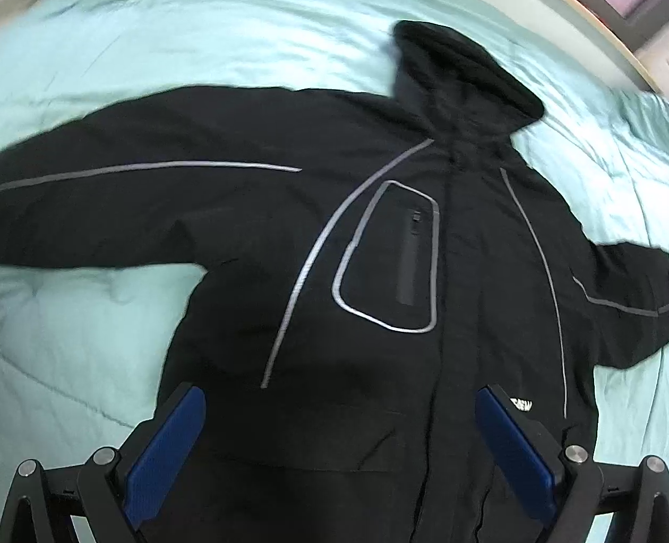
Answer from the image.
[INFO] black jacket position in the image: 397,311
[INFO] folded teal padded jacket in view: false
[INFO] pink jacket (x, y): not in this picture
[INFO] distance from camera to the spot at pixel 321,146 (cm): 34.4
